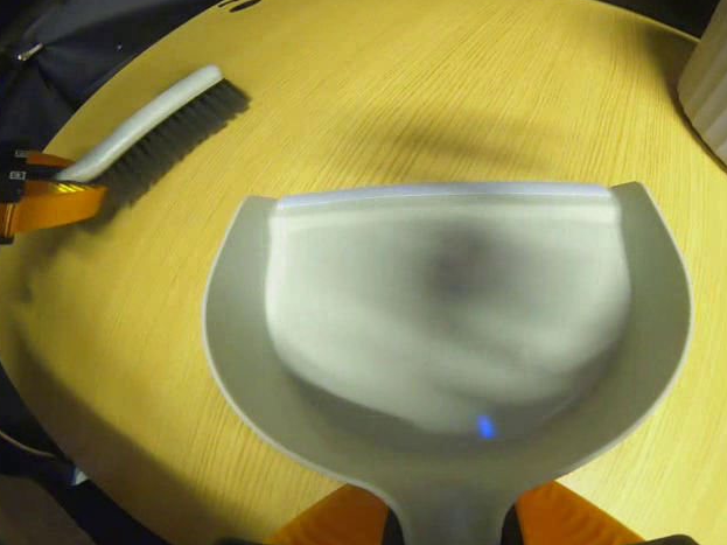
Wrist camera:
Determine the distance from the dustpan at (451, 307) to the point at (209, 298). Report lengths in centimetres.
10.7

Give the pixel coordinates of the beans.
No beans in this image.

